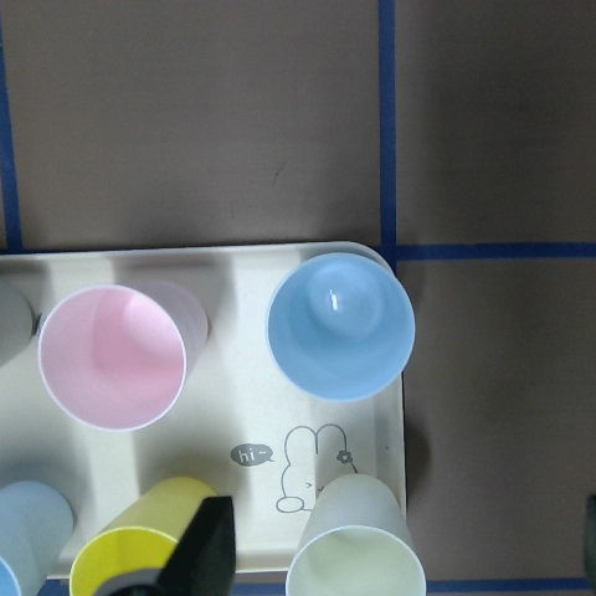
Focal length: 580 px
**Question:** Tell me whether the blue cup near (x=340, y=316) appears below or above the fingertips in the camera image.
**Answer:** Above

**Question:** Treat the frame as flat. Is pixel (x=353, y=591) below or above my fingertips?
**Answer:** Below

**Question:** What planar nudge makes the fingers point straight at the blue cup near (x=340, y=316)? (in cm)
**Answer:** Left: 3.4 cm; up: 2.3 cm

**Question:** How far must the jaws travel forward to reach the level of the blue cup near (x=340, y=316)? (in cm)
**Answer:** 21.9 cm

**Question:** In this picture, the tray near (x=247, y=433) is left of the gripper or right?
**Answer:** Left

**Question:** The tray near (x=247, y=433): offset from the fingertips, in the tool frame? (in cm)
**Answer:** Left: 9.7 cm; down: 5.9 cm; forward: 22.4 cm

